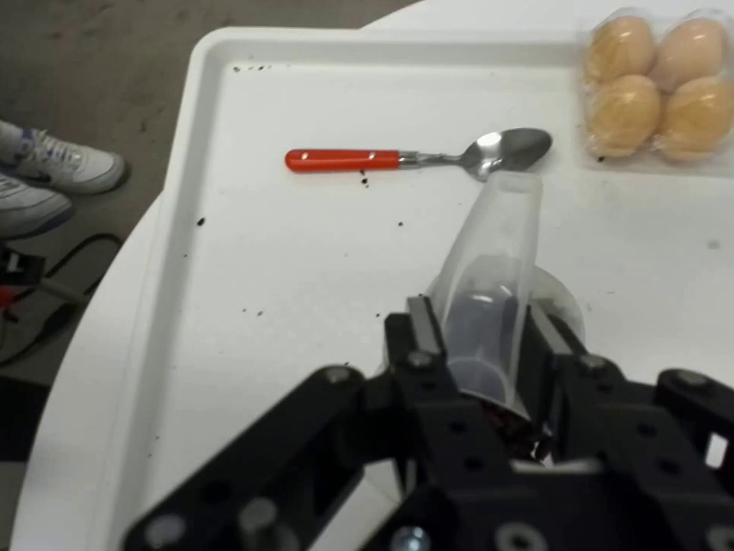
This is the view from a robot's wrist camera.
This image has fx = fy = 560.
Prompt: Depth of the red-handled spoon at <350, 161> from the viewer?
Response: approx. 41.5 cm

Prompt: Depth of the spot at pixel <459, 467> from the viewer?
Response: approx. 8.8 cm

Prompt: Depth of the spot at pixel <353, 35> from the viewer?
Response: approx. 44.3 cm

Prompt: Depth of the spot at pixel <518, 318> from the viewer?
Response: approx. 15.8 cm

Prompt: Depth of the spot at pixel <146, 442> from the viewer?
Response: approx. 36.6 cm

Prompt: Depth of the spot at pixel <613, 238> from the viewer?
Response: approx. 38.7 cm

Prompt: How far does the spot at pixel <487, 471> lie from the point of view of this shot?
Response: approx. 8.7 cm

